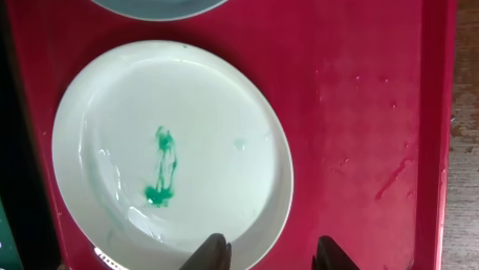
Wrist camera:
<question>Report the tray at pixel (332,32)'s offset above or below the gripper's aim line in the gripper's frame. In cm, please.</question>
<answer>3.5 centimetres up</answer>
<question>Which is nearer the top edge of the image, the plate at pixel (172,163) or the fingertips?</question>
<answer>the plate at pixel (172,163)</answer>
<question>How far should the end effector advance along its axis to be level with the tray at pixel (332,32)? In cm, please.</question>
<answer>about 16.0 centimetres</answer>
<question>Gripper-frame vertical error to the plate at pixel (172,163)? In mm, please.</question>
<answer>64 millimetres down</answer>
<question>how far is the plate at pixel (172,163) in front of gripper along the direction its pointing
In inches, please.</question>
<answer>about 6.2 inches</answer>
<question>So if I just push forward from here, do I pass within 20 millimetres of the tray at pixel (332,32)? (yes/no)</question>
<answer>no</answer>
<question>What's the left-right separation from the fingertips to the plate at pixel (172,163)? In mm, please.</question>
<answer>76 millimetres left</answer>
